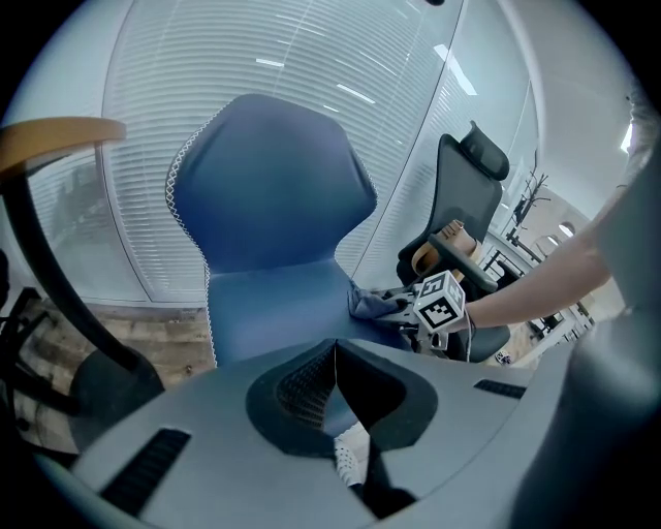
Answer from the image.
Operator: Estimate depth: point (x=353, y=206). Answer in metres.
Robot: The depth of point (x=353, y=206) is 0.388 metres.
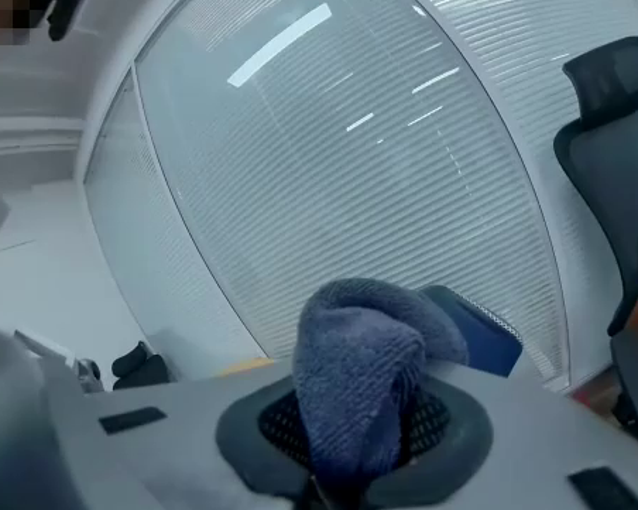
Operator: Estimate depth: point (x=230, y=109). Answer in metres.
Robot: The depth of point (x=230, y=109) is 0.590 metres.
